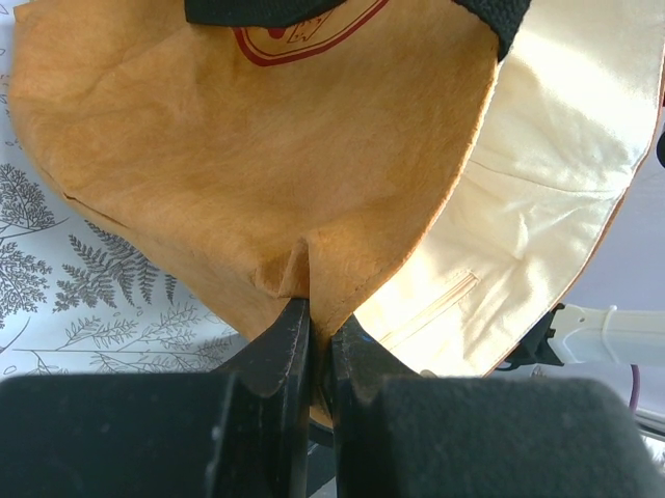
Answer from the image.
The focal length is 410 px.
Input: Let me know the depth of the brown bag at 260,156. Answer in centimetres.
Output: about 21.6 centimeters
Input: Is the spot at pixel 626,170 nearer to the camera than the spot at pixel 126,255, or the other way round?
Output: the spot at pixel 626,170
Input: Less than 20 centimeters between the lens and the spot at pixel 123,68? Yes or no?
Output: no
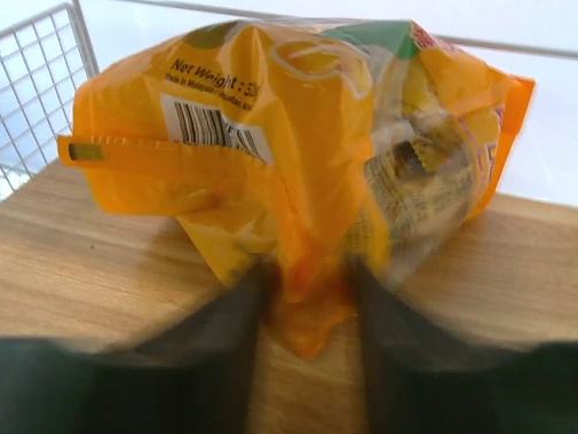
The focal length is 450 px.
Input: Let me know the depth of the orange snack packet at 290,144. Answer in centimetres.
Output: about 12.0 centimeters
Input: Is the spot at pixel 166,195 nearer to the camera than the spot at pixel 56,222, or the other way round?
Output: the spot at pixel 166,195
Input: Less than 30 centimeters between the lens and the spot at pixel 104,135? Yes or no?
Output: yes
